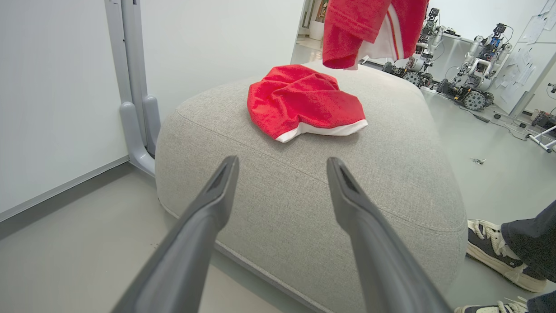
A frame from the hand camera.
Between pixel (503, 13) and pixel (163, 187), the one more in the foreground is pixel (163, 187).
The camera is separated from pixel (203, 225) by 7.6 centimeters.
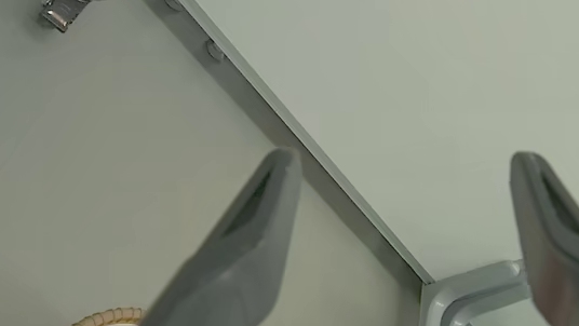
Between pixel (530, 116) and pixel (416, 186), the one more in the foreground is pixel (530, 116).
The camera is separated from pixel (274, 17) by 76.9 centimeters.
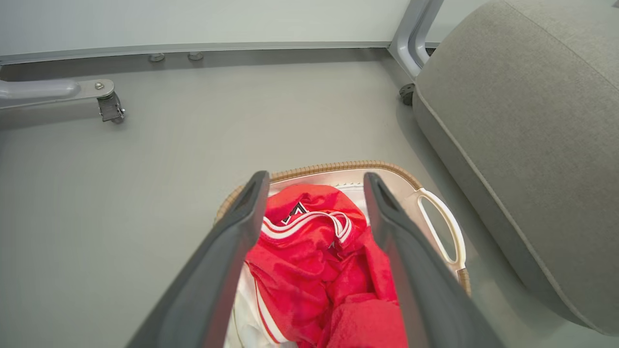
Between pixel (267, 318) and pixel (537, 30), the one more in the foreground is pixel (267, 318).
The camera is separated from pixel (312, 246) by 29.3 centimeters.
